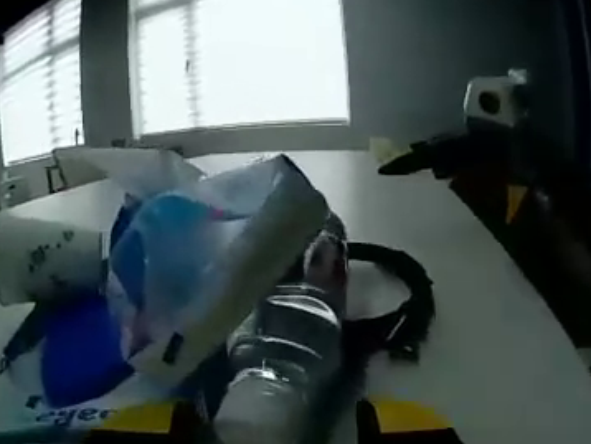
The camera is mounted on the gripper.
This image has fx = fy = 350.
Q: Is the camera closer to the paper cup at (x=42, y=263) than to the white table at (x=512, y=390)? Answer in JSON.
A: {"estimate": false}
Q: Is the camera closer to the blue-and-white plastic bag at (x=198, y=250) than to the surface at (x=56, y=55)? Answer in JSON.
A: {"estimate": true}
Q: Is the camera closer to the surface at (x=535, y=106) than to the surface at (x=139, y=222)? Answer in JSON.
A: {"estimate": false}
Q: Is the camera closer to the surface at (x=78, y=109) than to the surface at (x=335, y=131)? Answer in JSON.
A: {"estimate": false}
